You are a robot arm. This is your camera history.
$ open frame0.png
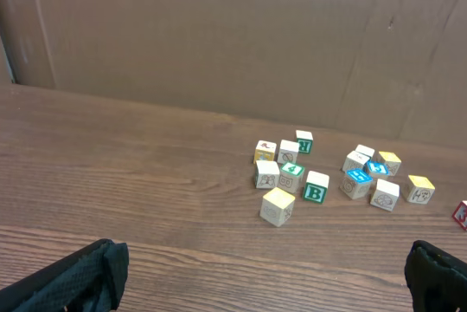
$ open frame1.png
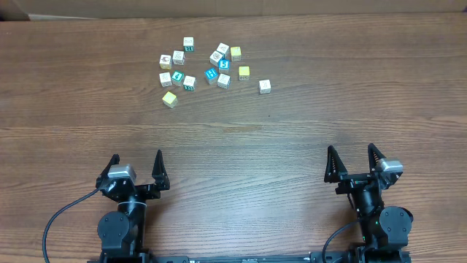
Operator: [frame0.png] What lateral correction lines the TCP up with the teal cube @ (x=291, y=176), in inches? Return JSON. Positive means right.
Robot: {"right_in": 2.0}
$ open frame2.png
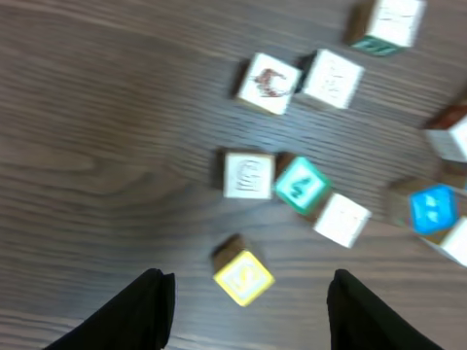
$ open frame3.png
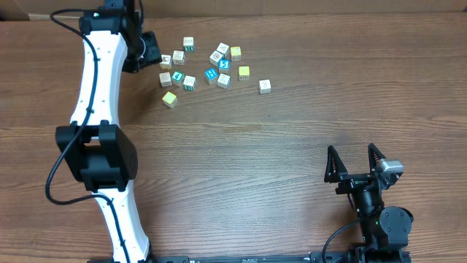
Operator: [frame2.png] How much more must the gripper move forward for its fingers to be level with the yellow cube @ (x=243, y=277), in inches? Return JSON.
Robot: {"estimate_in": 3.6}
